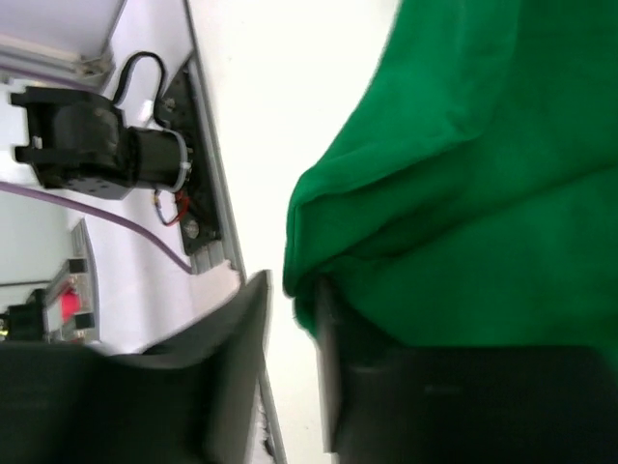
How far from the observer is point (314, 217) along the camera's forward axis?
0.455ft

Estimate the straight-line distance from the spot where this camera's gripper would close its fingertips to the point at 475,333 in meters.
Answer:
0.081

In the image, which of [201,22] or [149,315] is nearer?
[201,22]

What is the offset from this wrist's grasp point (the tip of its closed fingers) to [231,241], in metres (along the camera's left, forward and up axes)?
(0.069, 0.215, 0.013)

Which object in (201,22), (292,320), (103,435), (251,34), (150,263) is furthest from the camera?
(150,263)

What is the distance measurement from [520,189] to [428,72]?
63 millimetres

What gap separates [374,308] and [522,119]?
4.06 inches

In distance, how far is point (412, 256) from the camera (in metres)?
0.166

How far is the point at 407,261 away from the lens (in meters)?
0.165

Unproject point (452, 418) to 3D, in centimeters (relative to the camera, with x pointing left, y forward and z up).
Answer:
(-1.2, 3.1, -1.5)

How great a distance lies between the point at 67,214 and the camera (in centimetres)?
84.8

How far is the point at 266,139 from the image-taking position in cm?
32.1

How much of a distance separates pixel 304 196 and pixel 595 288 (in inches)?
4.63

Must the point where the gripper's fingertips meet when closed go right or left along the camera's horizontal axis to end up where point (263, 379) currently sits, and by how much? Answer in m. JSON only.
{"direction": "left", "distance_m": 0.035}

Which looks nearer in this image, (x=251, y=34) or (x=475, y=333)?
(x=475, y=333)

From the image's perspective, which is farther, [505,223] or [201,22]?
[201,22]

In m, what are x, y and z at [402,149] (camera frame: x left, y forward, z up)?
(-0.035, 0.143, 0.033)

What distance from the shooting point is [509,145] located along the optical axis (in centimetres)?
16.1

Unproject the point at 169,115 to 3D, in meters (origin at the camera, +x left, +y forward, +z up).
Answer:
(0.161, 0.432, 0.140)

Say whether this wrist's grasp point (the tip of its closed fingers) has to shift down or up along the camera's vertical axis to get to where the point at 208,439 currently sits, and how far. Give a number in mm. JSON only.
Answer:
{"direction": "down", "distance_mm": 20}

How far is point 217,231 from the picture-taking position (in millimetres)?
377

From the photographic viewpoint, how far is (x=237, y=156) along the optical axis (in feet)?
1.159

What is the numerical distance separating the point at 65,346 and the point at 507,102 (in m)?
0.180

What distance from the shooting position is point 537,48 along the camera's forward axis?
0.160m

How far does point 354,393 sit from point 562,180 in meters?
0.148

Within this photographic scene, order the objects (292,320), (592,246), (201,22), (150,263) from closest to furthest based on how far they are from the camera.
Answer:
(592,246)
(292,320)
(201,22)
(150,263)

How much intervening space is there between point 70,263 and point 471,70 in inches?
31.40
